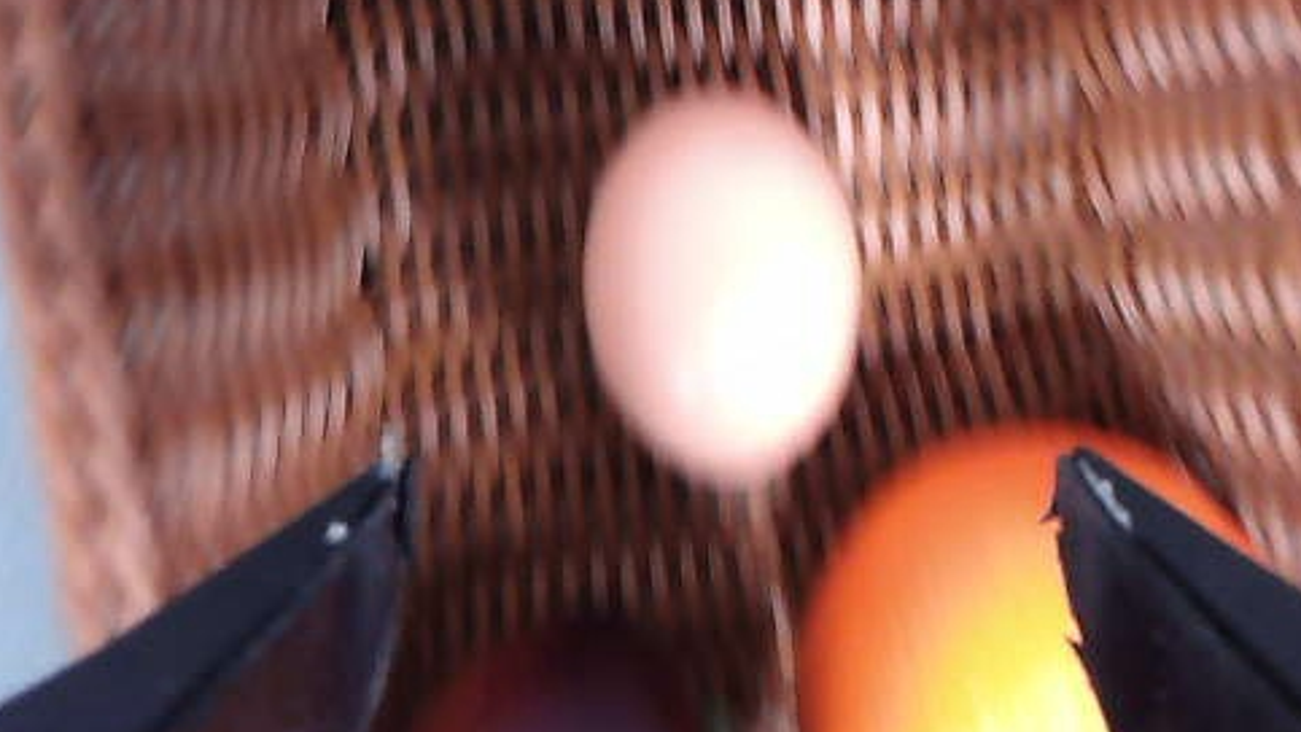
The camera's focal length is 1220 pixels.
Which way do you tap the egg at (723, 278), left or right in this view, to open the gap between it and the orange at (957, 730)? left
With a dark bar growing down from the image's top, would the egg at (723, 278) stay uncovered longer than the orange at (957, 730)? no
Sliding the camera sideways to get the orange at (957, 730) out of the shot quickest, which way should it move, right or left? left
